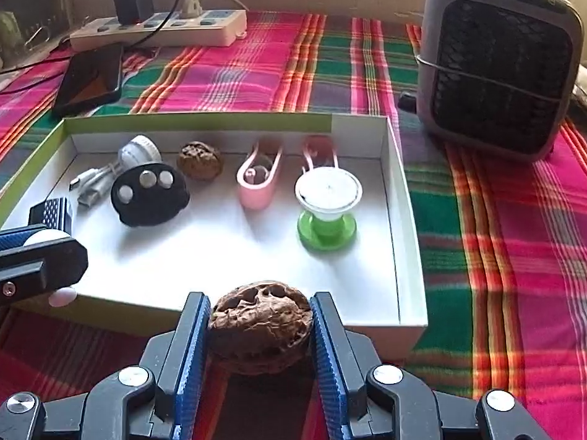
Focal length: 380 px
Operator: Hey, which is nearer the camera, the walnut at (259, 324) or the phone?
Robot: walnut
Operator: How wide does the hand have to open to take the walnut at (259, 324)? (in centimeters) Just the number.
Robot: 2.9
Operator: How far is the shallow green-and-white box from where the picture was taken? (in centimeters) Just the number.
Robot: 20.0
